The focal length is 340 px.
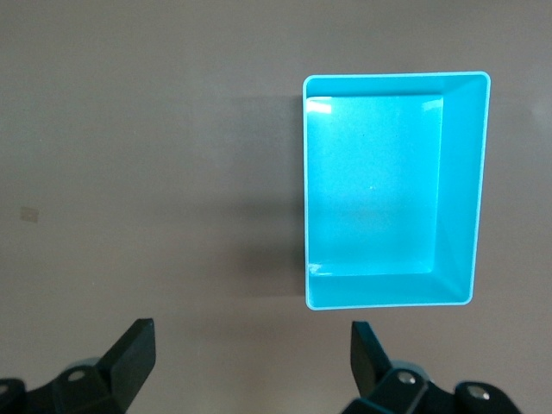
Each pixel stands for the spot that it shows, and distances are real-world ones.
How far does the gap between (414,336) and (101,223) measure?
576mm

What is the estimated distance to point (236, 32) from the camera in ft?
1.66

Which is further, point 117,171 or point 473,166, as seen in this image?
point 117,171

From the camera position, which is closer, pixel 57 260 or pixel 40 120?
pixel 40 120

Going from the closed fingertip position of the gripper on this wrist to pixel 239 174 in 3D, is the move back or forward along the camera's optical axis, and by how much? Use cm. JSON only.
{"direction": "forward", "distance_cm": 37.7}

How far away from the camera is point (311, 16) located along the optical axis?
0.50 m

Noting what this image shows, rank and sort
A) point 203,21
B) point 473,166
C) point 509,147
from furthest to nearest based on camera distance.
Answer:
point 509,147 > point 203,21 > point 473,166

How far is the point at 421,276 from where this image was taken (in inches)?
22.04

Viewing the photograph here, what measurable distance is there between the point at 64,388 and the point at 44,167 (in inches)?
21.73

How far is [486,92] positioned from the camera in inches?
16.65

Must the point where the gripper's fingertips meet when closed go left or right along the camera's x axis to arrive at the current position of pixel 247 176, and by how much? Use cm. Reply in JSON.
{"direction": "left", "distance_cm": 3.8}

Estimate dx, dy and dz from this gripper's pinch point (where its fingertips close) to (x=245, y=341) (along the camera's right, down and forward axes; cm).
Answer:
(-4.7, 17.6, 42.6)

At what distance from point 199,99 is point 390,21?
315 mm

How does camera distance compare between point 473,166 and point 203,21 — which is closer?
point 473,166

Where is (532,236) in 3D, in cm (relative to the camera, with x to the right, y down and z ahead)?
(43.2, 4.8, 56.1)

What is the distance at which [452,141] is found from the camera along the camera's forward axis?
502 millimetres

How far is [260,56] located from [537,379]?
2.456 feet

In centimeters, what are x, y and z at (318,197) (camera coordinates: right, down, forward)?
(6.6, -1.8, 54.8)

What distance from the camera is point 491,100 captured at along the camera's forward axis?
52.4cm

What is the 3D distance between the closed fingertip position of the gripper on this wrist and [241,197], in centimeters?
39.4

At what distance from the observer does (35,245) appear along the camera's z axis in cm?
55.9

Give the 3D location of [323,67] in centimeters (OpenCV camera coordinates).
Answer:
(6.9, -21.8, 51.5)

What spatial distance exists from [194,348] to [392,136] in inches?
19.56

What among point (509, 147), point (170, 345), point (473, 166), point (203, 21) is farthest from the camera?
point (170, 345)

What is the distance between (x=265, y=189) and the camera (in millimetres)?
545

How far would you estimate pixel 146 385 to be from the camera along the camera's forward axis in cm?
60.4

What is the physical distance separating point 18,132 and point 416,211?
657 mm
